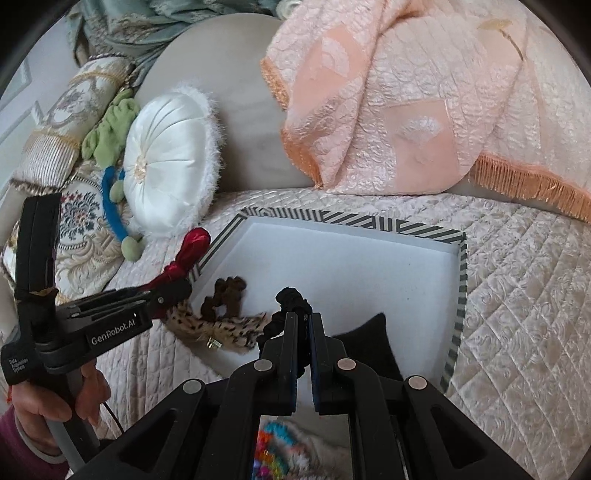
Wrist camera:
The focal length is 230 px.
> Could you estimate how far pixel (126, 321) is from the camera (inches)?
About 4.1 inches.
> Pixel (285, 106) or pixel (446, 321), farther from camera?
Pixel (285, 106).
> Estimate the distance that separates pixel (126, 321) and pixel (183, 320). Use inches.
About 6.1 inches.
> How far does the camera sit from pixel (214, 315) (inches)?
About 10.5 inches.
